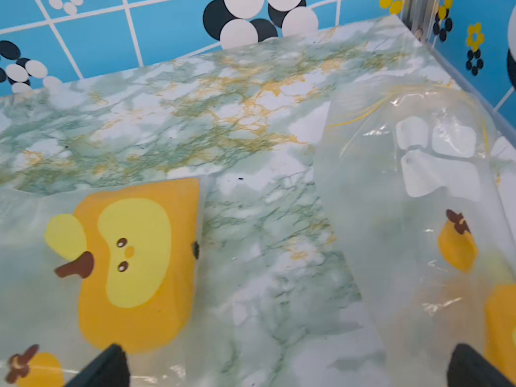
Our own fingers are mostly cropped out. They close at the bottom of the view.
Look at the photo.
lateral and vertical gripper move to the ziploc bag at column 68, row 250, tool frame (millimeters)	left by 155; down by 65
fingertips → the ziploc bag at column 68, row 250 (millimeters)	212
